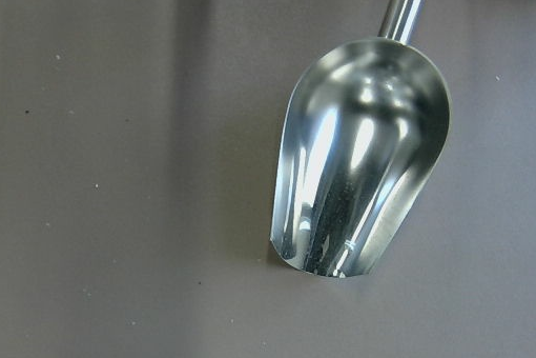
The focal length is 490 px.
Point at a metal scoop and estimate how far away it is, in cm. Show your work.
Pixel: (363, 157)
Endpoints: (285, 118), (440, 152)
Span in the image = sqrt((440 - 285)**2 + (152 - 118)**2) = 159 px
True span ~ 9.5 cm
Depth = focal length * true span / span in the image = 490 * 9.5 / 159 = 29.3 cm
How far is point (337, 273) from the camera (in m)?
0.310
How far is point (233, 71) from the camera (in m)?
0.332
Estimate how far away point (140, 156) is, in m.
0.332
